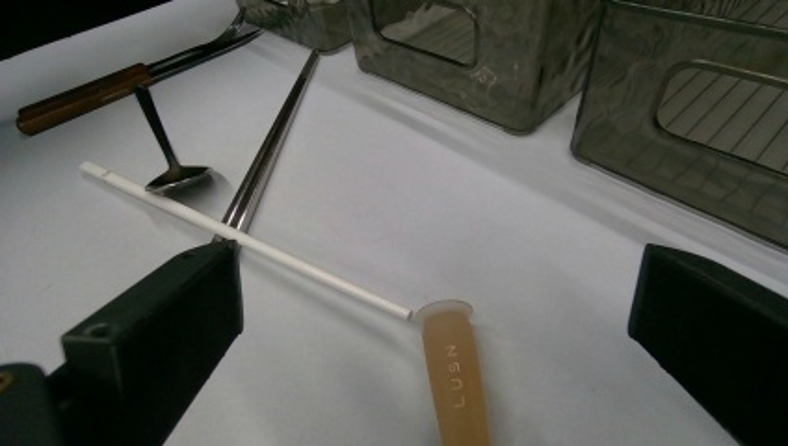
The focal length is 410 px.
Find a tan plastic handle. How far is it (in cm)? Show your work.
Pixel: (446, 329)
Opposite edges: (430, 378), (479, 370)
Apparent span = sqrt((479 - 430)^2 + (378 - 370)^2) = 50 px
True span ≈ 1.6 cm
Depth = focal length * true span / apparent span = 410 * 1.6 / 50 = 13.1 cm
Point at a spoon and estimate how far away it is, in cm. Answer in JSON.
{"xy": [181, 175], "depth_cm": 23.1}
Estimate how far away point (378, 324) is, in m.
0.160
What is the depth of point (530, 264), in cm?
16.8
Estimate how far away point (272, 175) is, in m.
0.233
